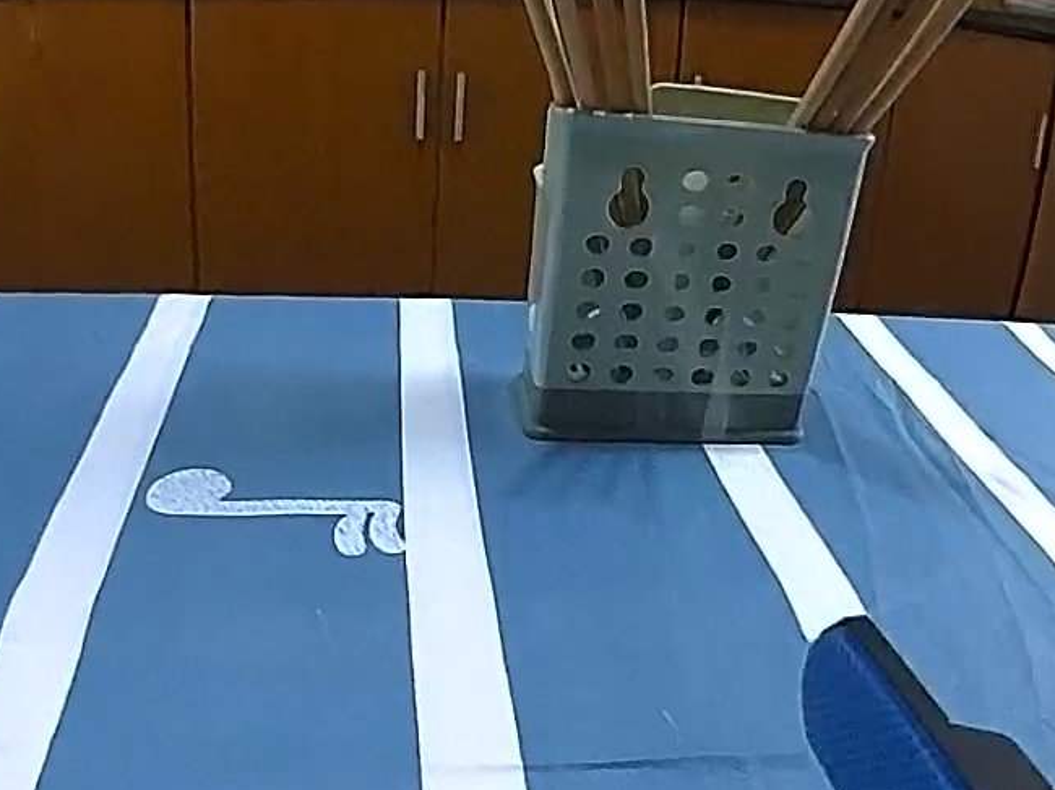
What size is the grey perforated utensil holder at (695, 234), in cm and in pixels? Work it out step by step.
Physical size ≈ 15.7 cm
Edge pixels: (678, 442), (710, 90)
Size in pixels = √((710 - 678)² + (442 - 90)²) = 353 px
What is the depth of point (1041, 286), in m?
1.72
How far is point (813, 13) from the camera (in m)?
1.48
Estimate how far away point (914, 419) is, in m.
0.45
